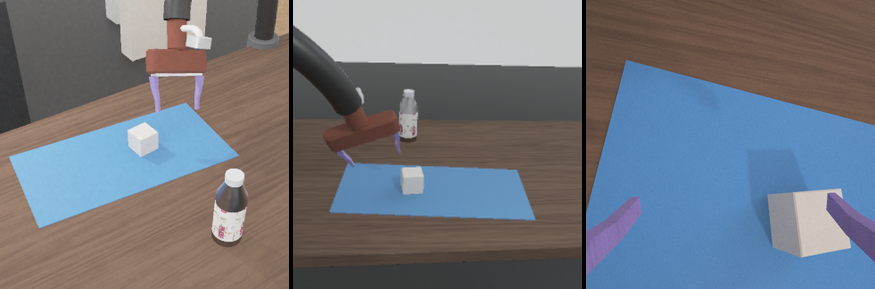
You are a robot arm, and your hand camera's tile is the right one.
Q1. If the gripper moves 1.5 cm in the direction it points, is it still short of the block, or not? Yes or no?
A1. Yes.

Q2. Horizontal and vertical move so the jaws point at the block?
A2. Right: 5.3 cm / down: 3.5 cm.

